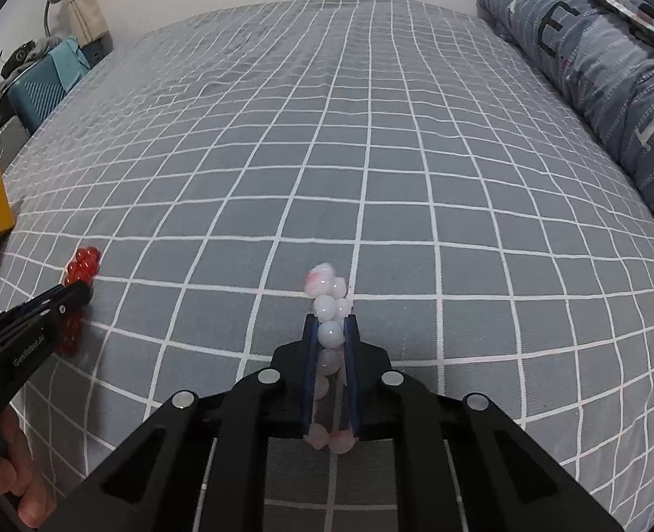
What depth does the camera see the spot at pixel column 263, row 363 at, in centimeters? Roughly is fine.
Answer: Approximately 13 cm.
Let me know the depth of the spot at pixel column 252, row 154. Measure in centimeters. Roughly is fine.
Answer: Close to 22 cm.
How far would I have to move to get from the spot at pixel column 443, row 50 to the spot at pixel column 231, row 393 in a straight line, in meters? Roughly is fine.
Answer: Estimated: 0.64 m.
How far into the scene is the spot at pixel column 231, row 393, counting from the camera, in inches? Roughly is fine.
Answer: 3 in.
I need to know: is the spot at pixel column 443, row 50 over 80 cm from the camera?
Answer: No
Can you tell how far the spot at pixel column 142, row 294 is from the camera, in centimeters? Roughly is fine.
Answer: 15 cm, roughly.
